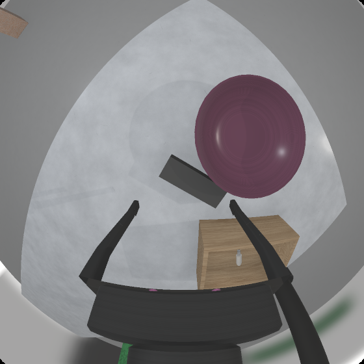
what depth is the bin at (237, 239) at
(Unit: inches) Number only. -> 8.6
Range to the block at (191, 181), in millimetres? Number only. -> 229
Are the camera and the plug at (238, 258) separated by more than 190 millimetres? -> Yes.
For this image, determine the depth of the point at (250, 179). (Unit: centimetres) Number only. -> 23.5
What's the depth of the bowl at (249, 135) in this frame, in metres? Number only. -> 0.232
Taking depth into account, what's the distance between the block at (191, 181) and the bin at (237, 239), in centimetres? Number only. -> 11.2
